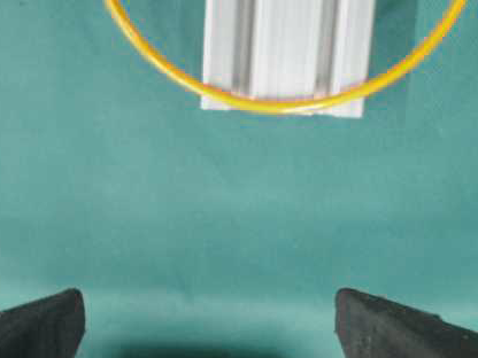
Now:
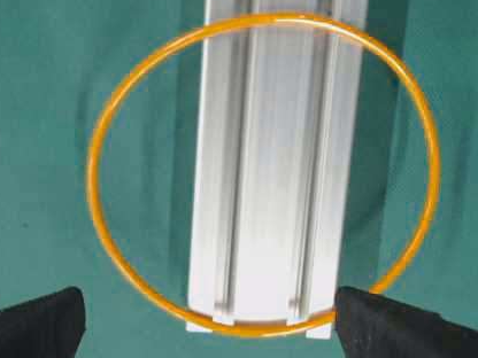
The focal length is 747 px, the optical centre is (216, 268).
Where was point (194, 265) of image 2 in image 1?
[210, 31]
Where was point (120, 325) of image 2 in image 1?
[128, 120]
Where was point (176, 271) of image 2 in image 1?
[189, 53]
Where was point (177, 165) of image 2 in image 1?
out of view
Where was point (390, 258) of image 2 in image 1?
[426, 40]
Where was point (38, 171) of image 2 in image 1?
out of view
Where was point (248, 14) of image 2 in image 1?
out of view
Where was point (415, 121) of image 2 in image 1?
out of view
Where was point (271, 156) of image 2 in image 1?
out of view
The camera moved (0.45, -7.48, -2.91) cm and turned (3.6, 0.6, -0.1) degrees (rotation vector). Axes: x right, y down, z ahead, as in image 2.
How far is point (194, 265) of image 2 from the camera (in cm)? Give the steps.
Match in image 1: (210, 31)
Lens distortion: small
With the camera's turn undone = (210, 31) rotated by (-3.6, -0.6, 0.1) degrees = (203, 82)
Parallax in y = 82 - 265 = -183 px
Pixels from centre = 82 - 268 = -186 px
Depth = (focal length * move down - pixels from centre * move ahead) / parallax = (747 * (-7.48) - (-186) * (-2.91)) / (-183) = (-5587.56 - 541.26) / (-183) = -6128.82 / (-183) = 33.5 cm
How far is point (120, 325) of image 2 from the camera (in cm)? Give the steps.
Match in image 1: (128, 120)
Lens distortion: small
With the camera's turn undone = (128, 120) rotated by (-3.6, -0.6, 0.1) degrees = (121, 168)
Parallax in y = 168 - 325 = -157 px
Pixels from centre = 168 - 268 = -100 px
Depth = (focal length * move down - pixels from centre * move ahead) / parallax = (747 * (-7.48) - (-100) * (-2.91)) / (-157) = (-5587.56 - 291) / (-157) = -5878.56 / (-157) = 37.4 cm
